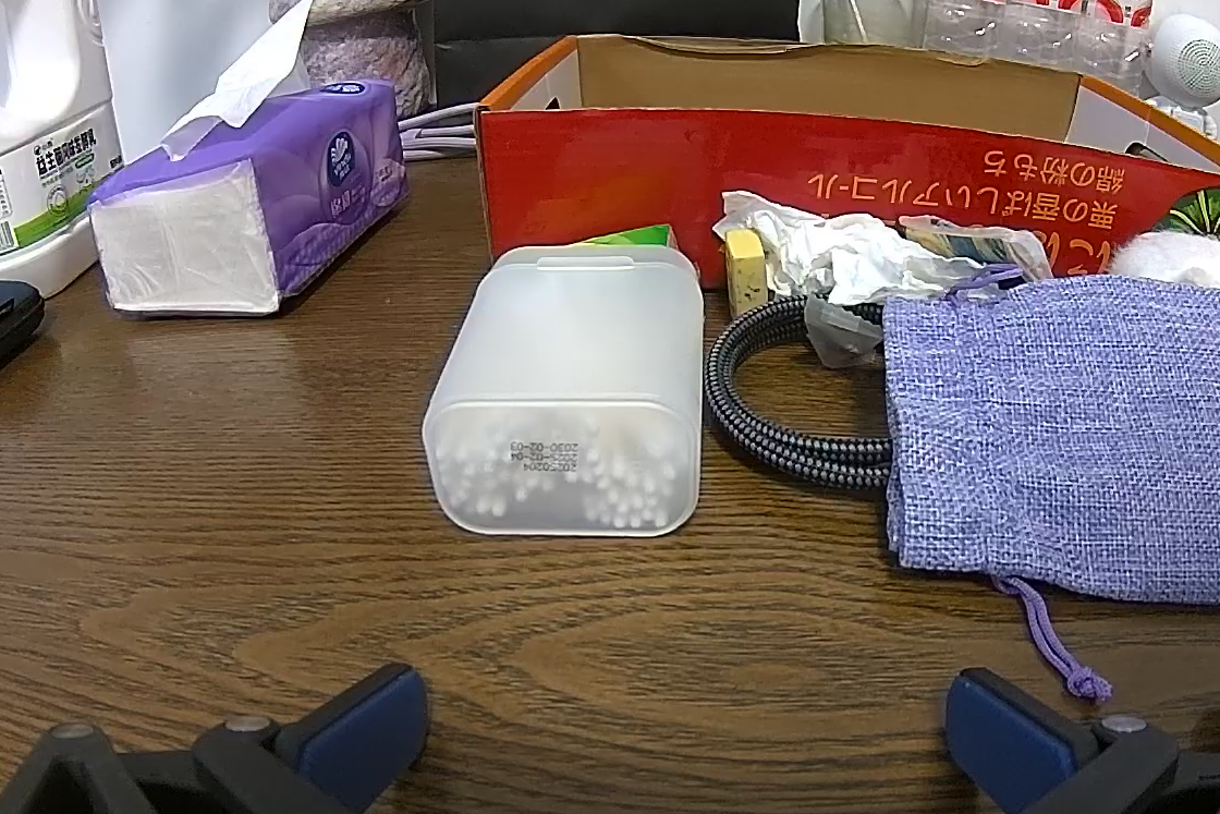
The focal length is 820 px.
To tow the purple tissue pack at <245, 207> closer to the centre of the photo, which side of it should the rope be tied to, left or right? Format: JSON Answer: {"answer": "right"}
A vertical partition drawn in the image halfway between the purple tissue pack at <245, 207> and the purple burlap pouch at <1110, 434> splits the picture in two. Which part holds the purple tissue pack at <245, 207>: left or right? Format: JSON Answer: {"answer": "left"}
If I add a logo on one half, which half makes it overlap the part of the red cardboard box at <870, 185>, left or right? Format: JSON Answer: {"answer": "right"}
